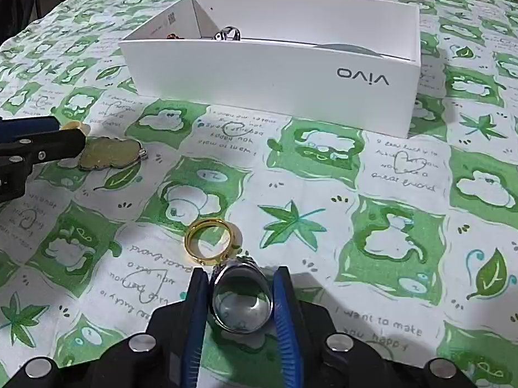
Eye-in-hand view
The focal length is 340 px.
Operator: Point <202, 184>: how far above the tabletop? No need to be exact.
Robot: 0 centimeters
